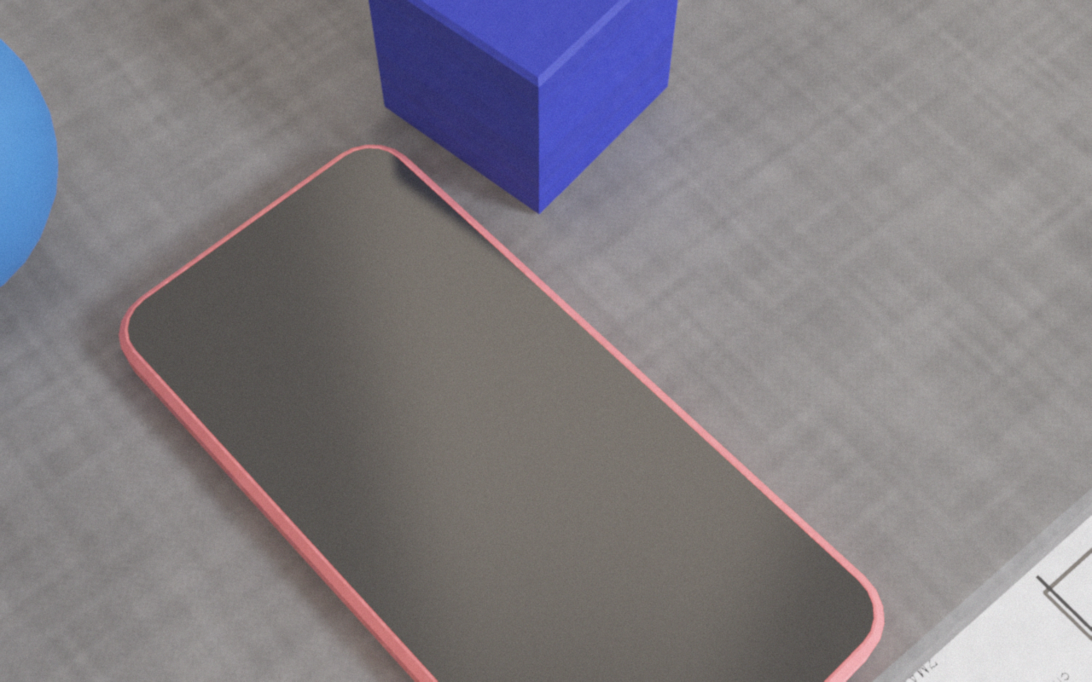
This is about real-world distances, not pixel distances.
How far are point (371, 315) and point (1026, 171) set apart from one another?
0.466 ft

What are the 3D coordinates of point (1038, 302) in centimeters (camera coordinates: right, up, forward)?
(9.9, 0.8, 29.6)

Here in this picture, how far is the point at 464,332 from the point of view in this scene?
28.3 cm

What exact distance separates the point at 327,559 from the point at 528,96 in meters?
0.092

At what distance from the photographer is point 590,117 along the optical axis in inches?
11.66

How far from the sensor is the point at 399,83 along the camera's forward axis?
305 millimetres

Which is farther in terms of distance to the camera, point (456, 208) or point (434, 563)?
point (456, 208)

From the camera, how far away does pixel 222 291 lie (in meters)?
0.287

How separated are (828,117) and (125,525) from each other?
0.553 ft

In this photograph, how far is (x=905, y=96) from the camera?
12.64 inches

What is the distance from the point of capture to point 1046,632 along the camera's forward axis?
119.0cm

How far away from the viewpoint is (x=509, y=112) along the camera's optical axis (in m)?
0.282

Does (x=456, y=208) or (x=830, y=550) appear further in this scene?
(x=456, y=208)

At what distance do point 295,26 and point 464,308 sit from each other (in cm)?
8.9

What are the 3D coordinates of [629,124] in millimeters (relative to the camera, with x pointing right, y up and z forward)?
(18, 47, 315)

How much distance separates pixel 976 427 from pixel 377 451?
0.376 feet

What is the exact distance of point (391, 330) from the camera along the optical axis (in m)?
0.283

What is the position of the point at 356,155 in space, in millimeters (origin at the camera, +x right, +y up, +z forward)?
(-39, 38, 303)

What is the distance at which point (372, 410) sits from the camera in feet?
0.901

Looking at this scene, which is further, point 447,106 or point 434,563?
point 447,106

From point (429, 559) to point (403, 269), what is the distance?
0.061 meters
